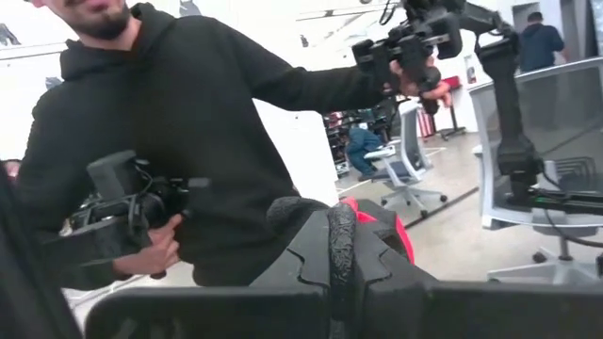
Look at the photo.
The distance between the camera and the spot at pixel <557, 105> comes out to 114 centimeters.
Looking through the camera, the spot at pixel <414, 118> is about 291 centimeters away.
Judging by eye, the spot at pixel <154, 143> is 53 centimeters from the camera.
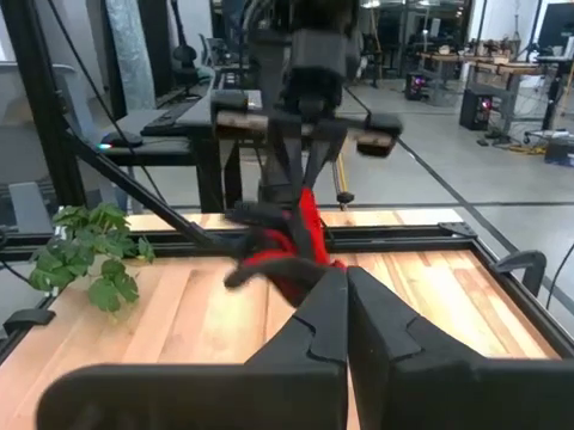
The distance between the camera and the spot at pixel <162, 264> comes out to 71 centimeters.
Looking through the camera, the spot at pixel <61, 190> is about 66 centimeters away.
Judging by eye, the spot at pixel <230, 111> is 37 centimeters from the camera.
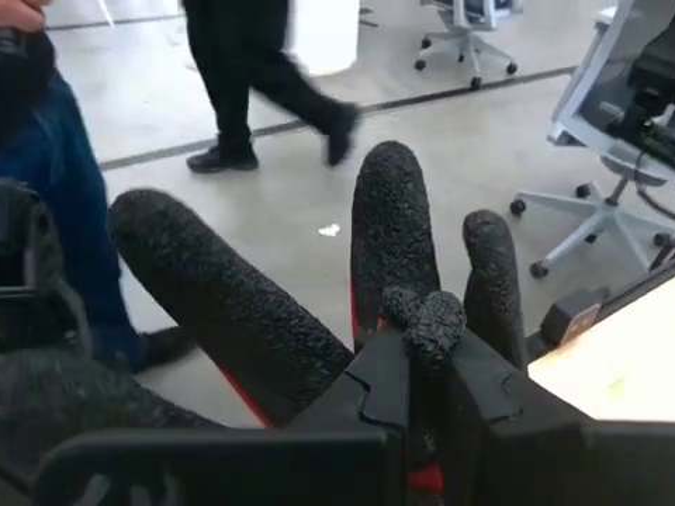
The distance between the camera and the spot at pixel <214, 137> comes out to 224 centimeters.
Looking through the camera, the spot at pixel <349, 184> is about 201 centimeters away.
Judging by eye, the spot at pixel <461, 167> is 214 centimeters from the camera.
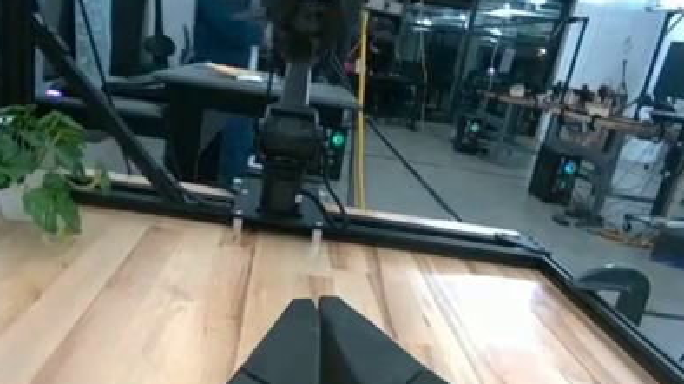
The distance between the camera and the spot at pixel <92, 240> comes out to 61 centimeters.
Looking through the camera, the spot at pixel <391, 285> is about 66 centimeters away.
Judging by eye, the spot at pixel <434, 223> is 91 centimeters from the camera.
